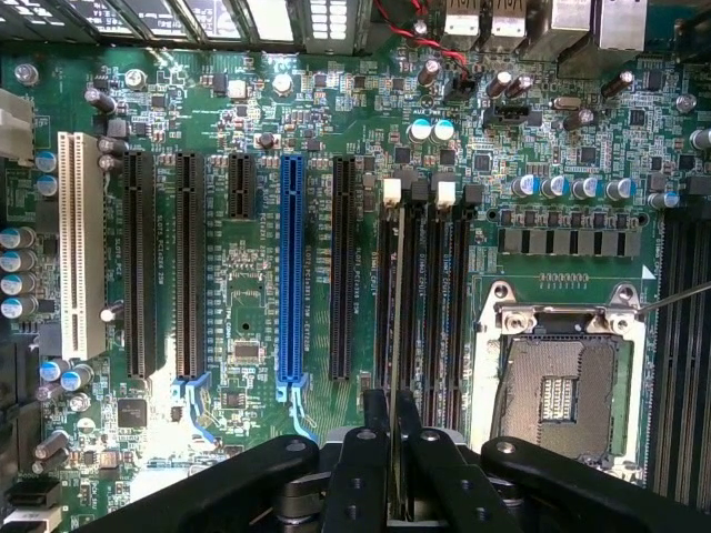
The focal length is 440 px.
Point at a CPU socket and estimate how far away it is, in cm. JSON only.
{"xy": [562, 389], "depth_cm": 18.9}
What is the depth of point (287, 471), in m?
0.094
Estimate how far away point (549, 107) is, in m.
0.182
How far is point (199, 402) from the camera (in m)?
0.178
